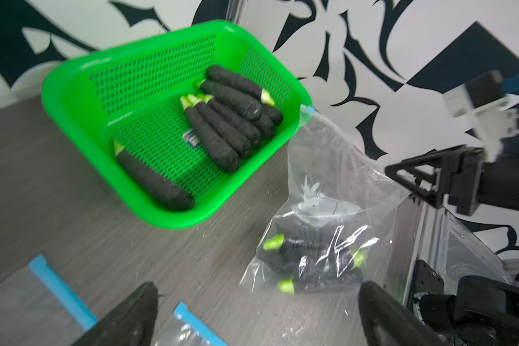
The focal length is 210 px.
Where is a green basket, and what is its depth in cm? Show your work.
Location: (112, 93)
Edge pixels: (119, 47), (247, 178)
Size in pixels = sqrt((247 - 119)^2 + (178 - 47)^2) = 183 px
Real size ≈ 26.2 cm
Depth = focal length * real size / size in pixels = 210 * 26.2 / 183 = 30.1 cm
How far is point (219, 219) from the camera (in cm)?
35.3
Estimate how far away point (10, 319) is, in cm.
22.4
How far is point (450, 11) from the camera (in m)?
0.39
